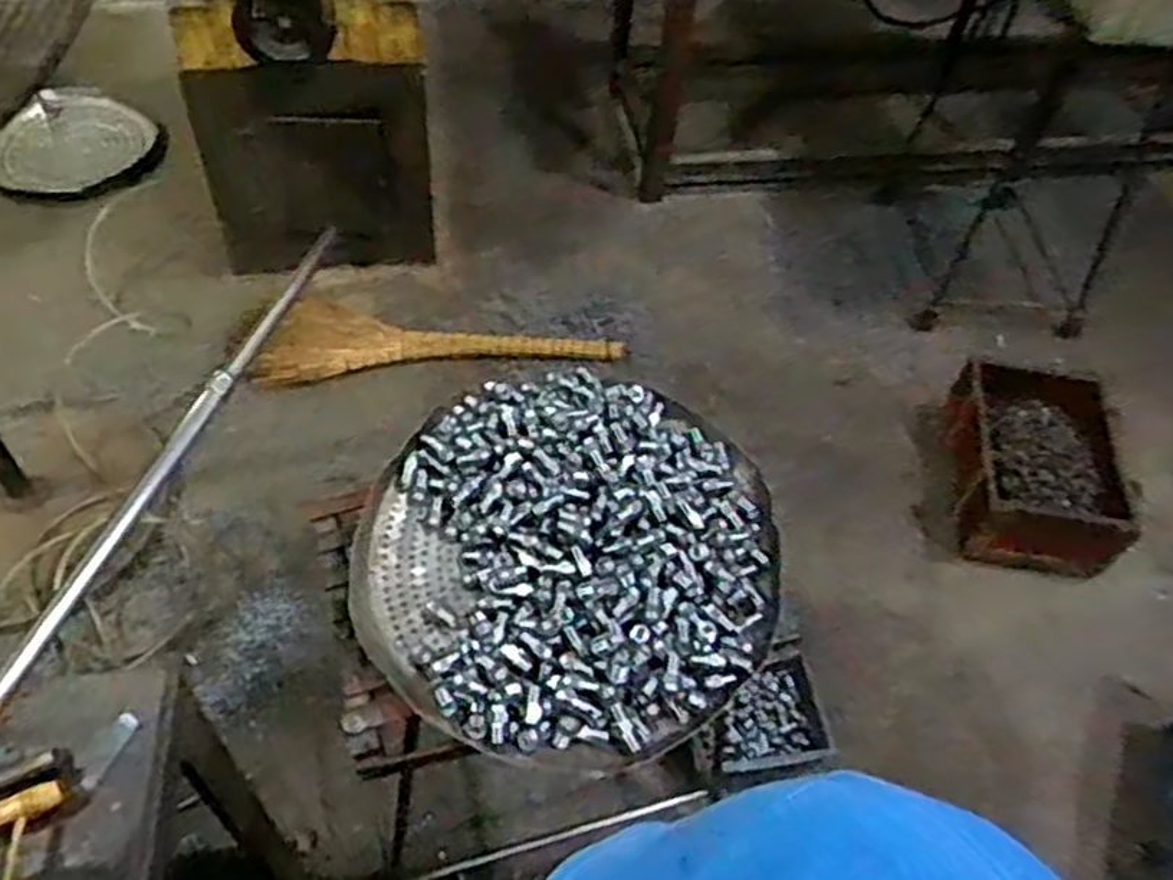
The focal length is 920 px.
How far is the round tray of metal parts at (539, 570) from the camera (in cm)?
84.4
